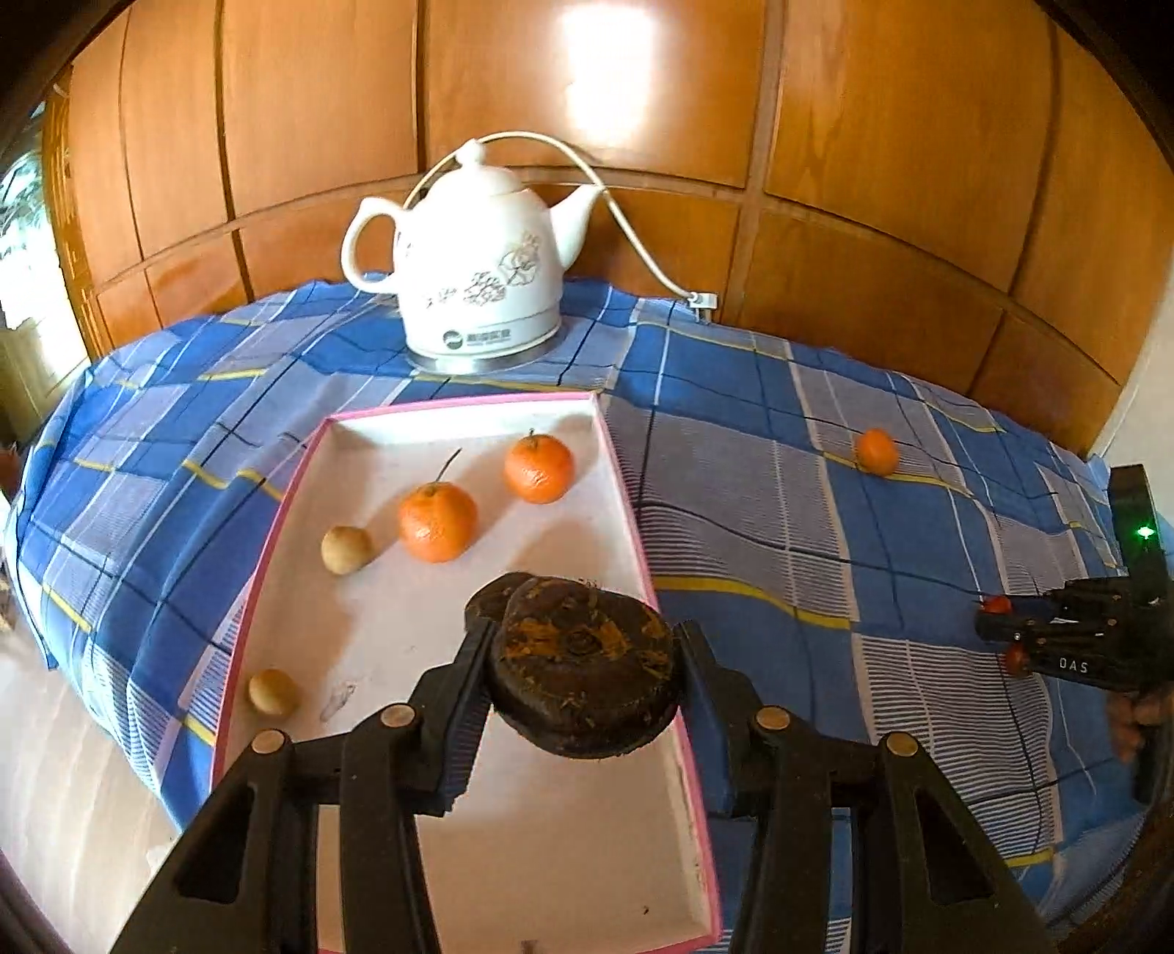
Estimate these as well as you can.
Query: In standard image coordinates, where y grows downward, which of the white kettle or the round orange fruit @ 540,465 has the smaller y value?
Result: The white kettle
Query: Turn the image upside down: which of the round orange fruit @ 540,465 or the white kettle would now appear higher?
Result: The round orange fruit
